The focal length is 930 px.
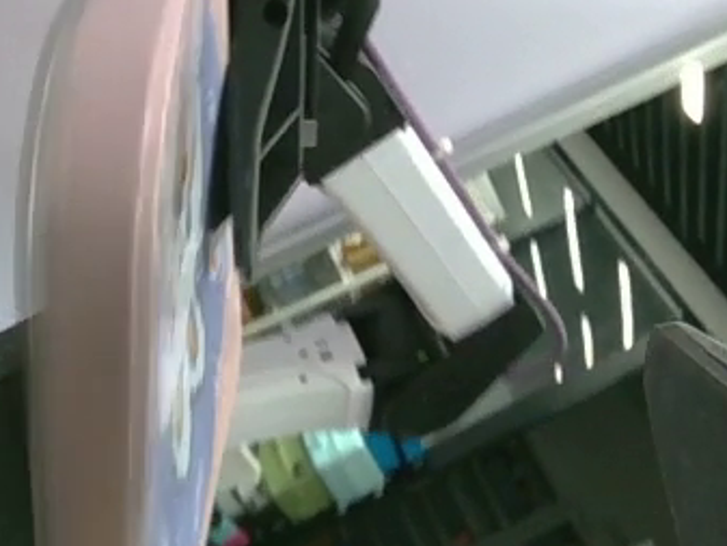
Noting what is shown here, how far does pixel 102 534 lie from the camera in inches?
4.15

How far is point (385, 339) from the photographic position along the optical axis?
60.1cm

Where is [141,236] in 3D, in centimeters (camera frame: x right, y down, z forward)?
(-2.3, -0.4, 9.8)

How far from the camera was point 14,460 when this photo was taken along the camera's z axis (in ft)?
0.369

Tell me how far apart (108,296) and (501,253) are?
478 millimetres

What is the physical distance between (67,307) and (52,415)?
0.040ft

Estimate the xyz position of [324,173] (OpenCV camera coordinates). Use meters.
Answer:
(-0.018, -0.048, 0.443)

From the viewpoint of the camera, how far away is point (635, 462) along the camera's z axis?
4.362m

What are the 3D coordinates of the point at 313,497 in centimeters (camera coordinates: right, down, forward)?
(-22.3, 100.3, 426.5)

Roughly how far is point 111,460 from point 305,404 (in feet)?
1.564

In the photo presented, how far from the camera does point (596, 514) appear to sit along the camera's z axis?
431.4 centimetres

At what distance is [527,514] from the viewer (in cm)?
436.6

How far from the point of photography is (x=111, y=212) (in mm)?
97

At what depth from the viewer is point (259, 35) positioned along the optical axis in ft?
0.908

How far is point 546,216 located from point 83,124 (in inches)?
184.90

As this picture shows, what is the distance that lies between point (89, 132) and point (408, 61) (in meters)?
0.806

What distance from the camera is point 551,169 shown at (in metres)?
4.733
